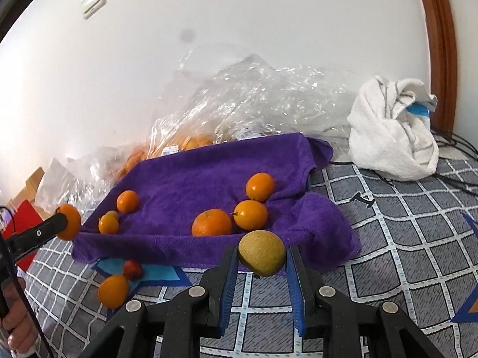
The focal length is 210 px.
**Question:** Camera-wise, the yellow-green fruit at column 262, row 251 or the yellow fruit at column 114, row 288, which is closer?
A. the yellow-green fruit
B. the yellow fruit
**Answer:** A.

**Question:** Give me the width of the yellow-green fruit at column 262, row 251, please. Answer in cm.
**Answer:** 3 centimetres

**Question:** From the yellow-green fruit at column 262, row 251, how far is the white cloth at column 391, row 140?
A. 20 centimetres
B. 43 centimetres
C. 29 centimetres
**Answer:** A.

